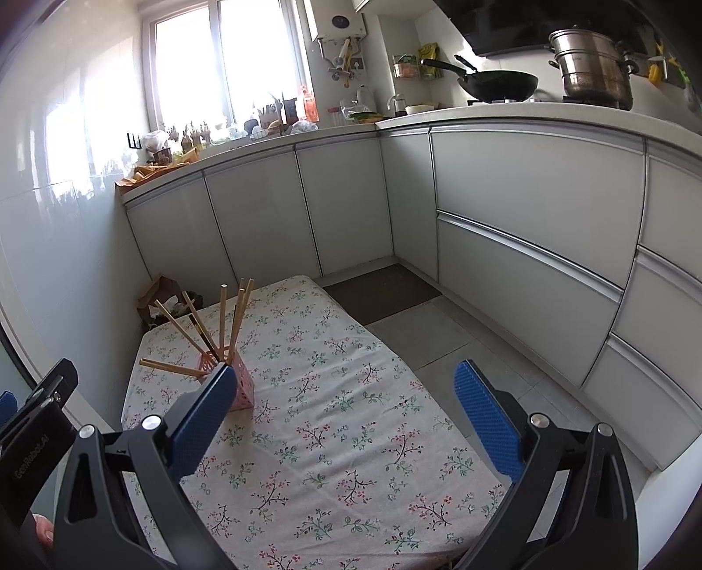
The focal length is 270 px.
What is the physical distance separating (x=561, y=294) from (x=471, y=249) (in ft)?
1.20

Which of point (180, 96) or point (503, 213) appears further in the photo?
point (180, 96)

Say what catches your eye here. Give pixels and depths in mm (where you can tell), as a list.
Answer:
- holder (244, 388): 419 mm
- wok (500, 83): 599 mm
- steel pot (592, 66)

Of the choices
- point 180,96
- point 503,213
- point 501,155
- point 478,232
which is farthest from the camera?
point 180,96

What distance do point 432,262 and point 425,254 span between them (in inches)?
2.20

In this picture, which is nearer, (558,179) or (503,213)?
(558,179)

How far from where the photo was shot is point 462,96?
108.7 cm

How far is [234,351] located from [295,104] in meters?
1.55

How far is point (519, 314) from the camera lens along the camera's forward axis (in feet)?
2.31

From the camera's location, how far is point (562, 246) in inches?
19.31

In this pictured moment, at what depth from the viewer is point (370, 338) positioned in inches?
22.41

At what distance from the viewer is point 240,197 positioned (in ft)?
3.35

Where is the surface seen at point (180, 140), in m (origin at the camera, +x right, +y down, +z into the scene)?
(-1.004, -0.910, 1.221)

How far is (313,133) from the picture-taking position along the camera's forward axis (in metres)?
1.00

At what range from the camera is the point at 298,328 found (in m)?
0.62

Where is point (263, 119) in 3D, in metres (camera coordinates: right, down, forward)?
(-0.498, -1.022, 1.327)

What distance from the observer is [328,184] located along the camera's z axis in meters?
1.13

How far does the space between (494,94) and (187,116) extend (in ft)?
5.53
